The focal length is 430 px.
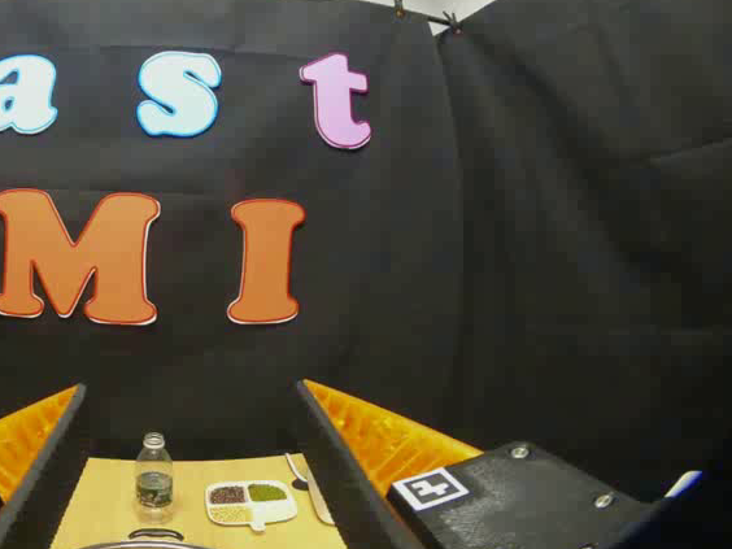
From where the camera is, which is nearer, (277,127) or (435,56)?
(277,127)

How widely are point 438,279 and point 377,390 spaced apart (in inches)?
12.75

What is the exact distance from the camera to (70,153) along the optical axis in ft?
2.050

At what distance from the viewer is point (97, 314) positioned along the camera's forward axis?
674mm

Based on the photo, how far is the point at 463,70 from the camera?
3.431 ft

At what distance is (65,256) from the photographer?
24.57 inches

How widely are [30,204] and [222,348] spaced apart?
514 millimetres

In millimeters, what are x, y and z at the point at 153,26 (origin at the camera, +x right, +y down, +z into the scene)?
(-436, -652, 703)

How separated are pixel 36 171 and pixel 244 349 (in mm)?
604

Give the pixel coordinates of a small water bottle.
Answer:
(155, 479)

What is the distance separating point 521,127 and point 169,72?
33.07 inches

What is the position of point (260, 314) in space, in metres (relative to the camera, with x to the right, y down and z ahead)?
(-0.217, 0.097, 0.850)

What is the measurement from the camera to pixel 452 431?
0.976 meters

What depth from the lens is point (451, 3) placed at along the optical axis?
1472 millimetres

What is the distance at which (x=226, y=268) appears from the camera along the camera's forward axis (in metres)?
0.810

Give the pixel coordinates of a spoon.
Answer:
(316, 495)

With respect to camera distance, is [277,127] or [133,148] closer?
[133,148]

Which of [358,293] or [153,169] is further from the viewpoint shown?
[358,293]

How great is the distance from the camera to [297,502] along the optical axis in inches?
24.85
